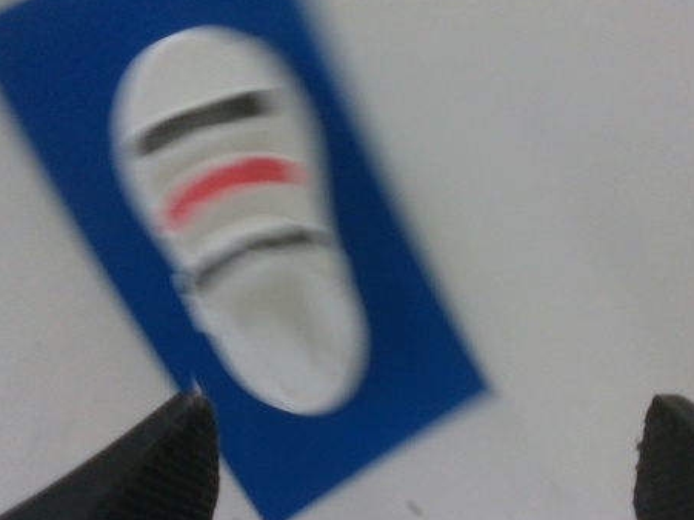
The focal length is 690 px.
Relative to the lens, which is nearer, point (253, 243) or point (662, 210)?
point (253, 243)

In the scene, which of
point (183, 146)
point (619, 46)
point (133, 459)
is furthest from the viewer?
point (619, 46)

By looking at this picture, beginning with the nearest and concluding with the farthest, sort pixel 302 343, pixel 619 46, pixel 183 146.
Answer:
pixel 183 146 → pixel 302 343 → pixel 619 46

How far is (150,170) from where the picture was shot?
179mm

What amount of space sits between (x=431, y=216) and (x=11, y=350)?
145 millimetres

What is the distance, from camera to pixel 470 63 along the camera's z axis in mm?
231

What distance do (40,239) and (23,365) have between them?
4.2cm

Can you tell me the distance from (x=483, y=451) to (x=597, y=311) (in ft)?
0.22

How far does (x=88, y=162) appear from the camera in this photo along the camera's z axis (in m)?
0.22

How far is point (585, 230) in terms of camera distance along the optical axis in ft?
0.82

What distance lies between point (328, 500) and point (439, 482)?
4.2cm

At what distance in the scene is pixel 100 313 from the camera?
23.2 cm

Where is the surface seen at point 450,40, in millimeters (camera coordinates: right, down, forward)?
(34, -72, 228)

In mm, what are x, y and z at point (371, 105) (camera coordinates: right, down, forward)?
(8, -51, 231)

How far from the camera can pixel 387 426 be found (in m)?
0.25

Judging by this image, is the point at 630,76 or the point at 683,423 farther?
the point at 630,76

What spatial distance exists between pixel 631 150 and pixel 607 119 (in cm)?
1.5

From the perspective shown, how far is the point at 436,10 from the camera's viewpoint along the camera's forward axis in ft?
0.74

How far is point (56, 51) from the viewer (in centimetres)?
21.3

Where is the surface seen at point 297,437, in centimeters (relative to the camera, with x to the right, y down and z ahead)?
(-1.7, 6.3, 24.8)

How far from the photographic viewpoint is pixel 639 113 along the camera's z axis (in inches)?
9.59

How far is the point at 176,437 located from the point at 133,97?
0.14m

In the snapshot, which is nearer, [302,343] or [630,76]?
[302,343]
